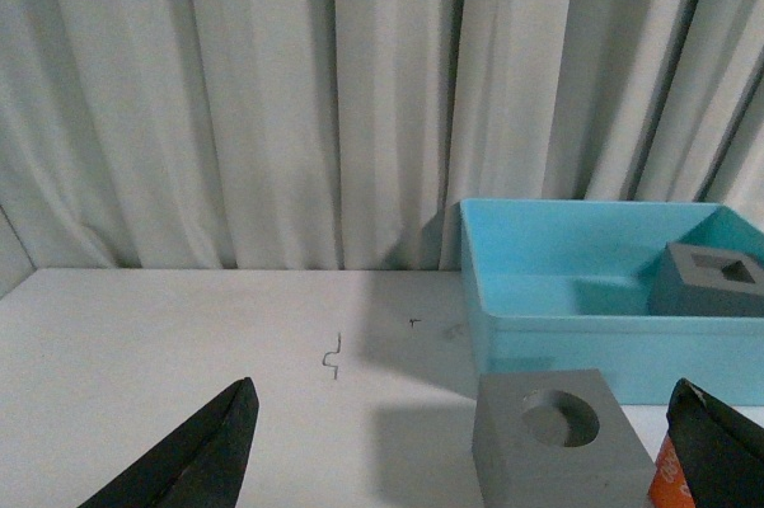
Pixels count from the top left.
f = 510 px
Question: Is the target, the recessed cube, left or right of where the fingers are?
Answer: right

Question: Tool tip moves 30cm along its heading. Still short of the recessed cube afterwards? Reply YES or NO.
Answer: NO

